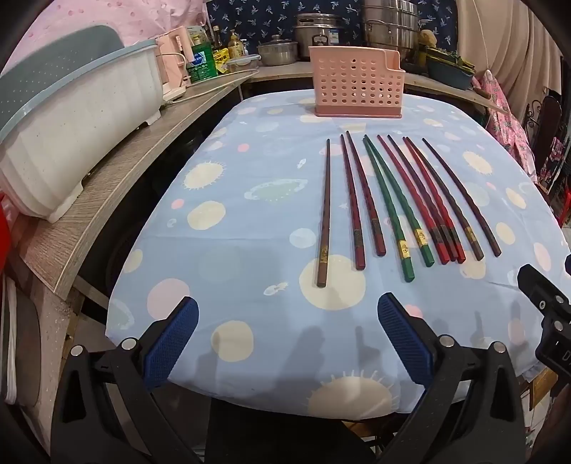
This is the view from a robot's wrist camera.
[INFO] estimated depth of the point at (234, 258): 20.4 centimetres
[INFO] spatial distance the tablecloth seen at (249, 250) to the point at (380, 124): 33.1 centimetres
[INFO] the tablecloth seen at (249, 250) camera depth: 20.8 centimetres
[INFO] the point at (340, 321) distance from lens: 15.3 centimetres
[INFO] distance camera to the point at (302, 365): 13.6 centimetres
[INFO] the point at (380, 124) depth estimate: 34.5 centimetres
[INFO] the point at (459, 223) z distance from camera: 19.2 centimetres
